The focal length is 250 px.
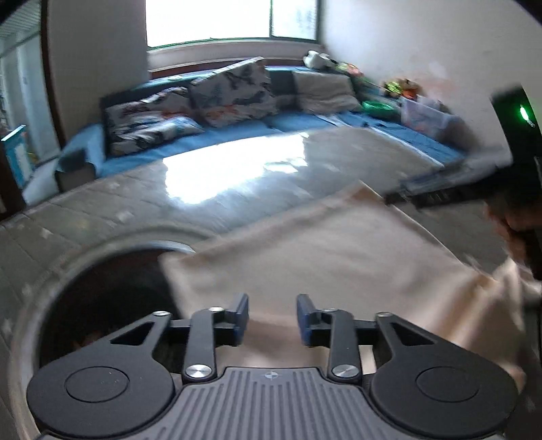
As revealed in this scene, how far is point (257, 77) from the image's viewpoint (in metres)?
1.636

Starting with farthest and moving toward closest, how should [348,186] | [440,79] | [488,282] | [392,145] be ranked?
1. [440,79]
2. [392,145]
3. [348,186]
4. [488,282]

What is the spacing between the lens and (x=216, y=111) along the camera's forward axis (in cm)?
159.9

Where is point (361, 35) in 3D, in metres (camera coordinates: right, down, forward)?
(0.915, -2.141, 1.902)

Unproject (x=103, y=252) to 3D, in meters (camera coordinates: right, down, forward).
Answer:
(-0.209, 0.018, 0.257)

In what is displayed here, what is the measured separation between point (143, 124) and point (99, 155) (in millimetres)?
383

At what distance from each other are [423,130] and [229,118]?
149.0cm

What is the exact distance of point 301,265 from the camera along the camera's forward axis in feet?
0.801

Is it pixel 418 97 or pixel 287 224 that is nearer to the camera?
pixel 287 224

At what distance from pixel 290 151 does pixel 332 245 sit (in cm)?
26.3

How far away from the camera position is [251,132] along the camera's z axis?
1474 millimetres

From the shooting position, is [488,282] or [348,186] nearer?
[488,282]

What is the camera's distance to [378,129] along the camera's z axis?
1574 mm

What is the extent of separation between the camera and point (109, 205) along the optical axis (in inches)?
12.99

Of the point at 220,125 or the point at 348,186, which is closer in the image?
the point at 348,186

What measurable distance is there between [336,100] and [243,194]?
2.013 metres

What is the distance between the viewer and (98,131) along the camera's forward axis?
116.8 centimetres

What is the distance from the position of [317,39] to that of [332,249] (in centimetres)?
332.6

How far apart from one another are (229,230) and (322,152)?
0.891 feet

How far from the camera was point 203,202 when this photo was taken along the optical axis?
1.089 ft

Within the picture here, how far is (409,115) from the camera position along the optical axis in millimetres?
1674

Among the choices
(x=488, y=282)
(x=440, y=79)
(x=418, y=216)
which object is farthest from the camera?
(x=440, y=79)

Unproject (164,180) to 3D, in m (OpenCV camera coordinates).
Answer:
(-0.181, -0.094, 0.379)
